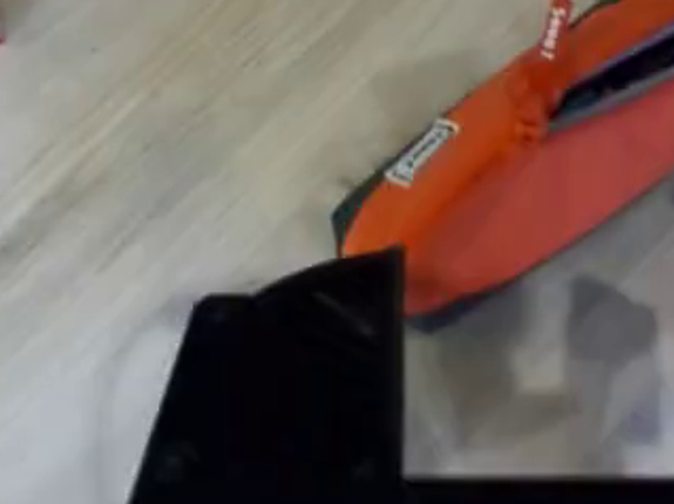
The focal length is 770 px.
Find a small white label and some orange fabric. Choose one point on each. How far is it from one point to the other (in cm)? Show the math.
Small white label: pixel (401, 174), depth ≈ 33.7 cm
Orange fabric: pixel (494, 121), depth ≈ 29.7 cm
Gap across the image ≈ 4.1 cm
Depth gap = 33.7 − 29.7 = 4.0 cm
Total distance = √(gap across the image² + depth gap²) = √(4.1² + 4.0²) = 5.7 cm
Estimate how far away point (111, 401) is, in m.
0.360
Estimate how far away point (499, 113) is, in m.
0.297
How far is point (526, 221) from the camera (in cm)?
32.3
